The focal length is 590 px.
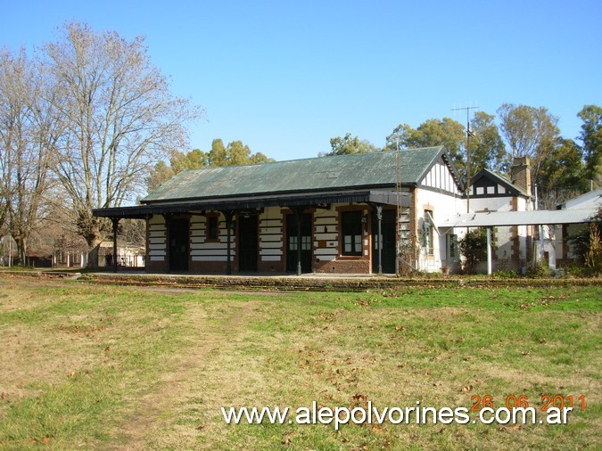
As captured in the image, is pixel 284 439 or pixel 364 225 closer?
pixel 284 439

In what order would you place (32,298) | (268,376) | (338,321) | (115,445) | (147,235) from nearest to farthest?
(115,445) → (268,376) → (338,321) → (32,298) → (147,235)

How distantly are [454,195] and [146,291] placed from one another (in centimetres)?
1675

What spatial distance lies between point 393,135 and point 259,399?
189 ft

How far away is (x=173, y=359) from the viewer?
30.6ft

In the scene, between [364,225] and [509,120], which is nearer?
[364,225]

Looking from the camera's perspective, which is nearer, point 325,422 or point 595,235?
point 325,422

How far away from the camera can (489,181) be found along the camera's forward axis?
37.8m

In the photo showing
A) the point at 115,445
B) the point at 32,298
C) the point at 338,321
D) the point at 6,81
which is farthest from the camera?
the point at 6,81

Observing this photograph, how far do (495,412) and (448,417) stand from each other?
56 centimetres

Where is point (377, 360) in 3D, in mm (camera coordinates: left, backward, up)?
(-1198, -9289, -2110)

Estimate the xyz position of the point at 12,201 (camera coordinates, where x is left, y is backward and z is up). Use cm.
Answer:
(1904, -3919, 156)

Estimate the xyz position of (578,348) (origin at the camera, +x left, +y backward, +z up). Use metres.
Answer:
(-4.25, -9.12, -1.89)

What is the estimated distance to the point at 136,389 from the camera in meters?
7.96

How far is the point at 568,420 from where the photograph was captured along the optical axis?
6504mm

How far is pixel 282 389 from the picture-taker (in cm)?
783

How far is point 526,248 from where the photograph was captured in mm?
30609

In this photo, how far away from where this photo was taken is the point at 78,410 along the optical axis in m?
7.31

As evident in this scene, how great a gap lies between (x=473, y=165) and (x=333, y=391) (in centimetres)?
5823

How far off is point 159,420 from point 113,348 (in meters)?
4.09

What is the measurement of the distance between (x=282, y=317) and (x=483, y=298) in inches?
192

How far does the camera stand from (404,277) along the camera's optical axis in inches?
779

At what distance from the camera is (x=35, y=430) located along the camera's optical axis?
22.1 ft
